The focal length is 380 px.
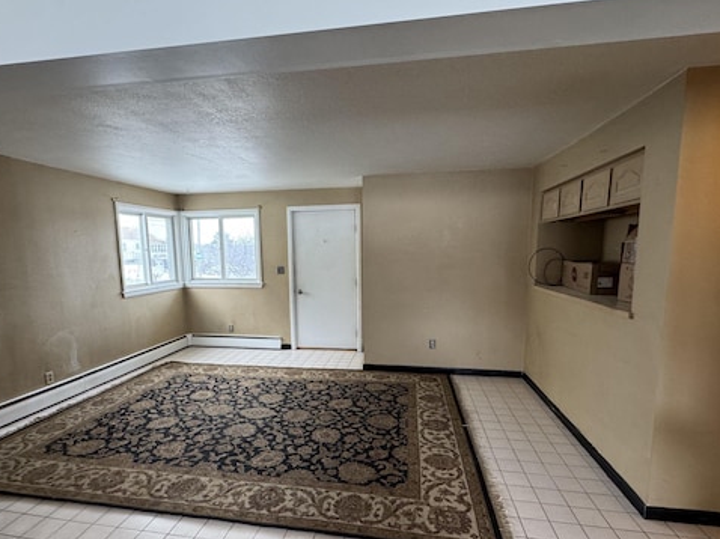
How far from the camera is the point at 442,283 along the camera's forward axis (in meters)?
4.32

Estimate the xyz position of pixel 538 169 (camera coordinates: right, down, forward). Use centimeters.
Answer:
(175, -96, 403)

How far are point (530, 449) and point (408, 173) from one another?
2868mm

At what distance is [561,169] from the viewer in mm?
3405

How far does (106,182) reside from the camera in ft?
14.0

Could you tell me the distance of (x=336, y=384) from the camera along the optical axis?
393cm

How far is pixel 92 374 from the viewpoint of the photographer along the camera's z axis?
3823mm

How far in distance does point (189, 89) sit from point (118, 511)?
2308 millimetres

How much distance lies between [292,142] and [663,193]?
230cm

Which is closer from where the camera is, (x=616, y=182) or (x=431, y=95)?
(x=431, y=95)

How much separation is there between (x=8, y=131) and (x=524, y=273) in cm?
454

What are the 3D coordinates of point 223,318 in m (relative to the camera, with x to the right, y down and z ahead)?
(-2.06, 0.76, 5.60)

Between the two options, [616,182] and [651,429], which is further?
[616,182]

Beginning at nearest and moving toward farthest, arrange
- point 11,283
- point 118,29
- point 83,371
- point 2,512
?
point 118,29 → point 2,512 → point 11,283 → point 83,371

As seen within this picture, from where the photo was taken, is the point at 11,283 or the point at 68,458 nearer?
the point at 68,458

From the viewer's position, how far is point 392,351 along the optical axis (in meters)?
4.42

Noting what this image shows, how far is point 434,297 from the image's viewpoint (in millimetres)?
4335

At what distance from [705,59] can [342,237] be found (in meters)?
3.91

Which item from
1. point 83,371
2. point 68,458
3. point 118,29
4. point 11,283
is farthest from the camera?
point 83,371

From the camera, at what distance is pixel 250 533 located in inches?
72.1

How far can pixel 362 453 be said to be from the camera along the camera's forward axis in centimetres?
256

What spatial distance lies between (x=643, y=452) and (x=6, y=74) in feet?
10.5

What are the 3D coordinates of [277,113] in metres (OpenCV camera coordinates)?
(-0.50, -0.92, 2.36)
